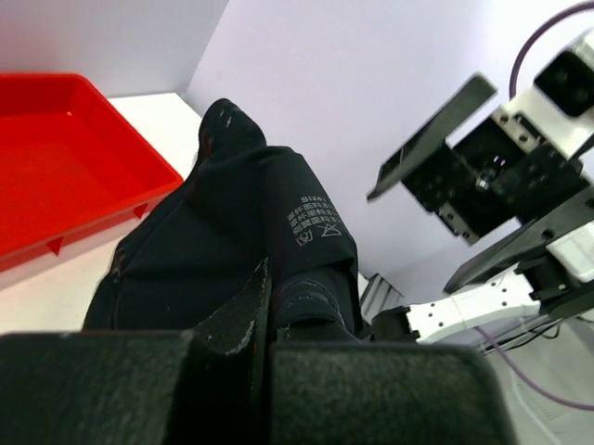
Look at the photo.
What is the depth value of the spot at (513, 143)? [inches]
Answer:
10.7
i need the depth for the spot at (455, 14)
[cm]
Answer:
67.0
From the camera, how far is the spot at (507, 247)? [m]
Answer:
0.248
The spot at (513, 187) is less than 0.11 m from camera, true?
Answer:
no
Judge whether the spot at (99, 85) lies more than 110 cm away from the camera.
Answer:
no
